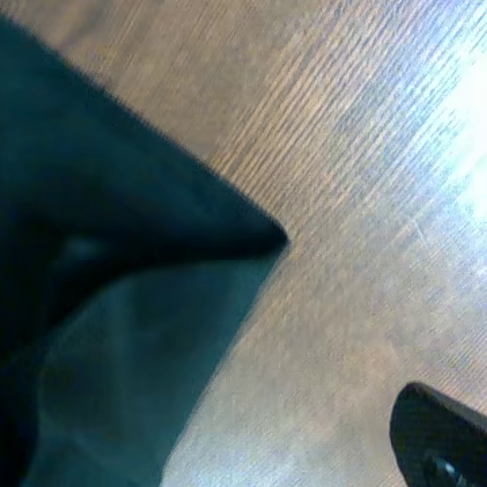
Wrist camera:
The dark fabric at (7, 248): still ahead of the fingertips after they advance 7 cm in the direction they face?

Yes

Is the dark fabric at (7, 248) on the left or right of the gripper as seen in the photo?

Left

